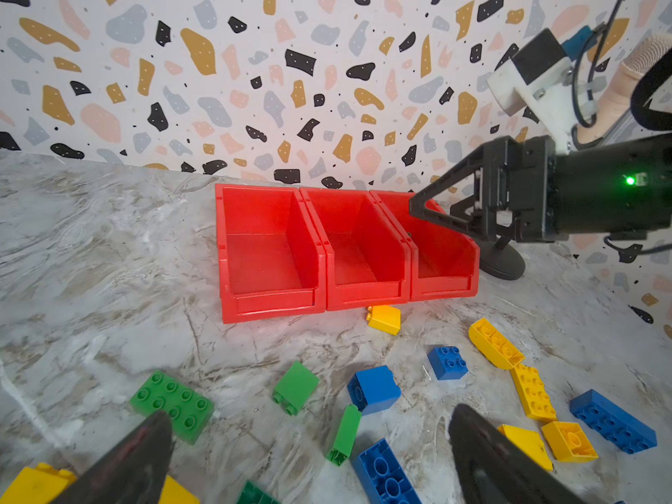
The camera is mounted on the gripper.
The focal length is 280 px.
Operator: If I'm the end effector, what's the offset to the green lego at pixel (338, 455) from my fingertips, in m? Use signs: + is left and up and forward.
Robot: [-0.028, -0.171, 0.096]
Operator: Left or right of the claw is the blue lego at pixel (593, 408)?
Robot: right
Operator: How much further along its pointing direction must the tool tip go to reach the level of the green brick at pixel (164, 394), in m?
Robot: 0.117
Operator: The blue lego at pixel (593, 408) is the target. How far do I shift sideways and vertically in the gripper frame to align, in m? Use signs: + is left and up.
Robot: [-0.329, -0.192]
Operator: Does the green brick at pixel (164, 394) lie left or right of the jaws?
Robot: left
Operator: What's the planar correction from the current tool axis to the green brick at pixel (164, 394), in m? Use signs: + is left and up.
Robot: [0.126, -0.120]
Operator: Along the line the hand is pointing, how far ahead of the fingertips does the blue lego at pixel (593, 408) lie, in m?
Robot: 0.155
